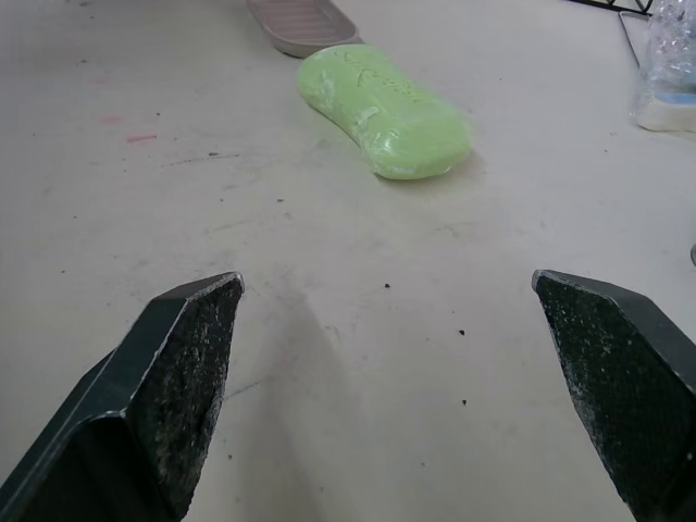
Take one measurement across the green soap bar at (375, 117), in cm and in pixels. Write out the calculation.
Real size ~ 3.7 cm
Opposite edges: (353, 139), (412, 82)
Apparent size = sqrt((412 - 353)**2 + (139 - 82)**2) = 82 px
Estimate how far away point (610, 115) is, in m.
0.250
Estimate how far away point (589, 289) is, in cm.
8.1
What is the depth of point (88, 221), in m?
0.139
